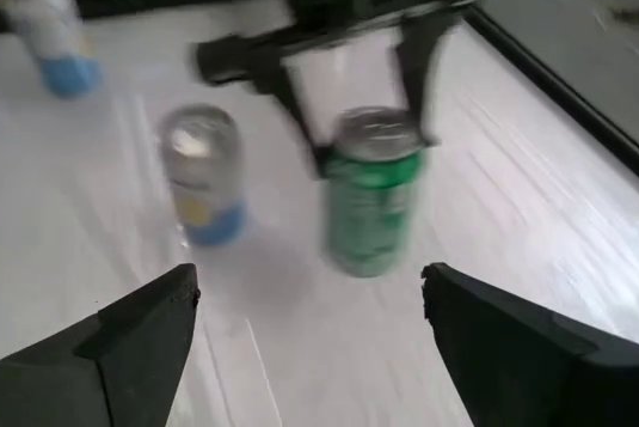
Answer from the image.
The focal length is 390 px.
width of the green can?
5.5cm
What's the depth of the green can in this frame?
22.6cm
